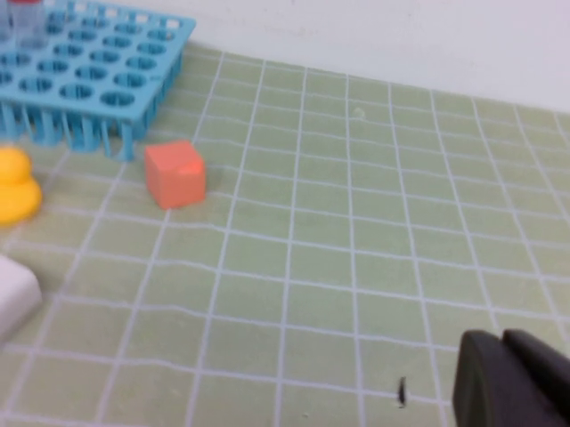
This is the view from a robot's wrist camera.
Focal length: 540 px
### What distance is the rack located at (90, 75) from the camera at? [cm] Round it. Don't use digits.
forty-six centimetres

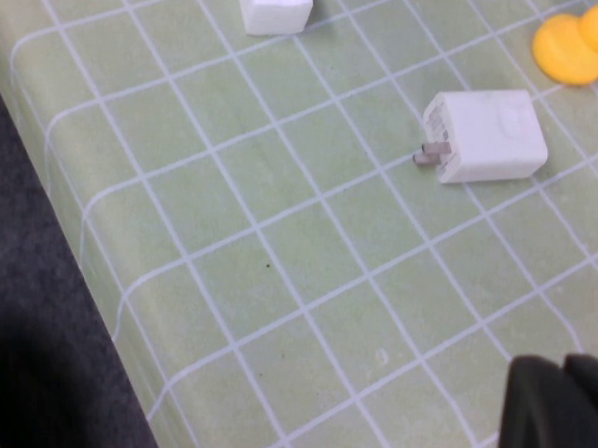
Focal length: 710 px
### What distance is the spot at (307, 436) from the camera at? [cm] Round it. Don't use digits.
thirty-two centimetres

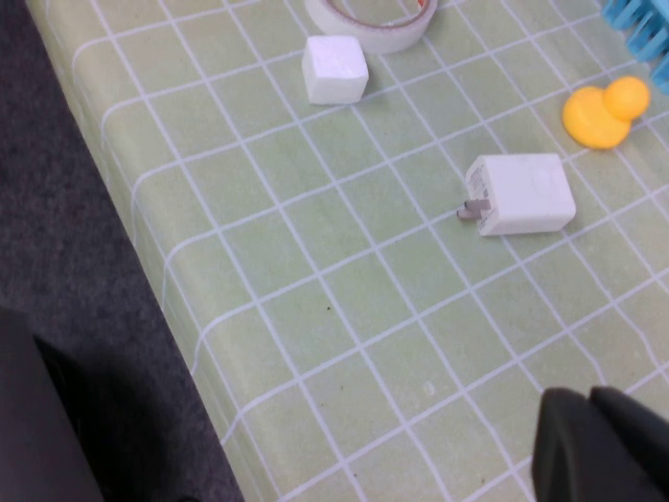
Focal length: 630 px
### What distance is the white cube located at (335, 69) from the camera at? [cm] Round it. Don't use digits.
thirty-eight centimetres

